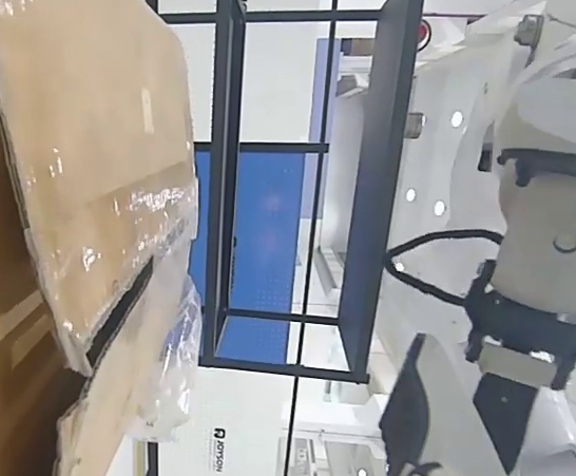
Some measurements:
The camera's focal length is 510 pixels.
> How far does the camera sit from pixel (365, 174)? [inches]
Approximately 49.3 inches.
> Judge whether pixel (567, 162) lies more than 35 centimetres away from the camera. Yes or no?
no
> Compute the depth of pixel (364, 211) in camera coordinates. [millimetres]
Roughly 1228 millimetres from the viewpoint.
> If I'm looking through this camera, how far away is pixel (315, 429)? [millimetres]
Around 4366 millimetres.
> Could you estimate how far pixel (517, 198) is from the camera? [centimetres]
Pixel (517, 198) sits about 20.8 centimetres away.
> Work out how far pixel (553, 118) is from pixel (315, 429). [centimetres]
The distance is about 452.1 centimetres.
